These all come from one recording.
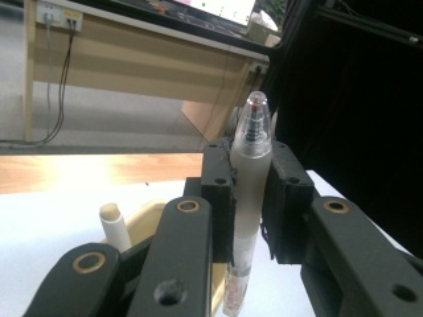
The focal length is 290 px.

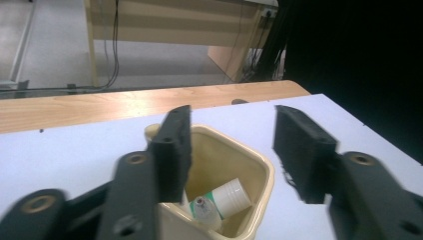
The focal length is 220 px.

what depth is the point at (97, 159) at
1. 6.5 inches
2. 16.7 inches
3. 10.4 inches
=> 3
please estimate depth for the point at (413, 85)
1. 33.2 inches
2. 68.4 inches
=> 1
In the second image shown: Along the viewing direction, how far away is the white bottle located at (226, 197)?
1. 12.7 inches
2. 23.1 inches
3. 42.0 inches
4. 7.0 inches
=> 4
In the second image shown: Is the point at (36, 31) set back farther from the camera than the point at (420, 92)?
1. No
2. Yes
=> 2
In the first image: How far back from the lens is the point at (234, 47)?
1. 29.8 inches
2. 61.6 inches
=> 2
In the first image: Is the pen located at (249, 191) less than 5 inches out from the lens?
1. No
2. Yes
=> 2
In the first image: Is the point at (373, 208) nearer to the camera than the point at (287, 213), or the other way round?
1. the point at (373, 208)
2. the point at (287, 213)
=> 2
